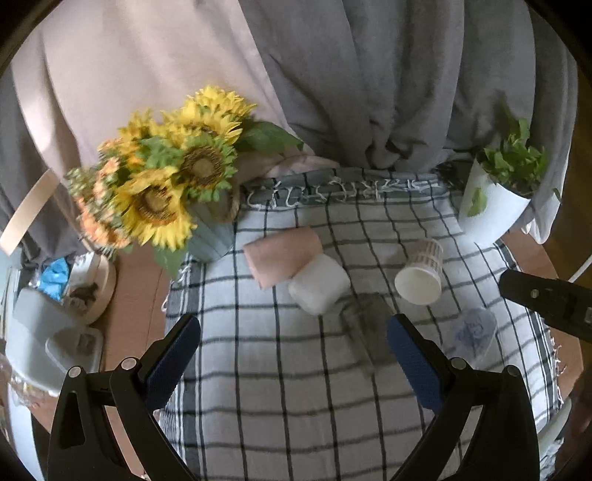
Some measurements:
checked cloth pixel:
(281, 369)
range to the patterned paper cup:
0.272 m
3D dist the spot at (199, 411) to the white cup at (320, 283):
0.251 m
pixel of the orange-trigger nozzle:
no orange-trigger nozzle in this image
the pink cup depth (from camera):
0.316 m
